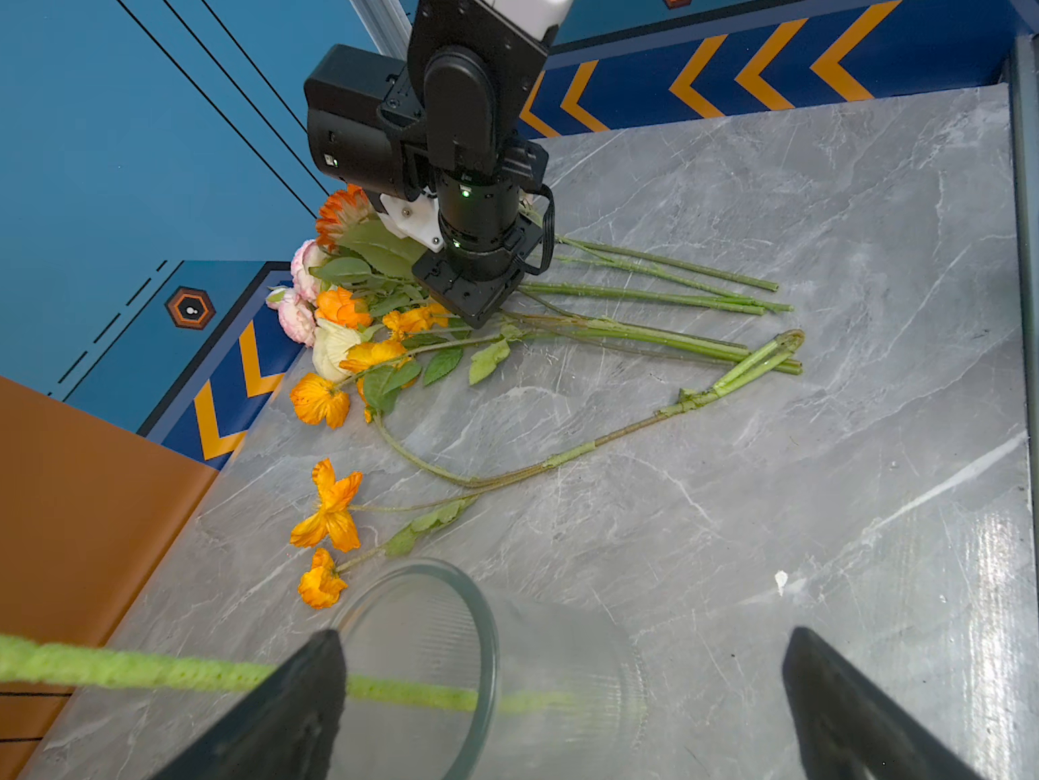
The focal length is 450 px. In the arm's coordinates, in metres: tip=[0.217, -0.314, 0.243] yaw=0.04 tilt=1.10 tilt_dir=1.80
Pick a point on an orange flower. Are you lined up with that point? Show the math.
Orange flower: pixel (319, 402)
Spot straight below the gripper: (689, 704)
Gap right in the picture ~ -0.322 m
Gap up in the picture ~ 0.245 m
Picture right, in the arm's axes = (cos(yaw), sin(yaw)) = (cos(0.04), sin(0.04)) = (0.999, 0.040)
Picture up, in the arm's axes = (-sin(yaw), cos(yaw)) = (-0.040, 0.999)
Move = gap right * picture right + gap up * picture up = -0.322 * (0.999, 0.040) + 0.245 * (-0.040, 0.999) = (-0.331, 0.232) m
New position = tip + move = (0.217, -0.314) + (-0.331, 0.232) = (-0.114, -0.082) m
Distance to move = sqrt((-0.331)**2 + 0.232**2) = 0.404 m
Lined up (within 0.02 m)? 0.404 >= 0.02, so no
